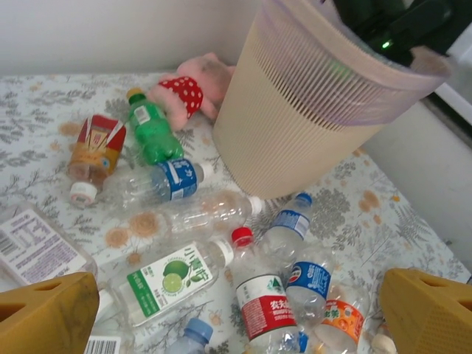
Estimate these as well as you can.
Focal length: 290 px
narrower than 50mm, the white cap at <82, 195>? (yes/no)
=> yes
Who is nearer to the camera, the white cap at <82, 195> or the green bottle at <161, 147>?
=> The white cap, it seems.
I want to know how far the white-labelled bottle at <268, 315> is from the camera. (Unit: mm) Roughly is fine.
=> The depth is 339mm.
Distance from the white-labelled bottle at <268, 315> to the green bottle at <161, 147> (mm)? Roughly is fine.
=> Estimated: 277mm.
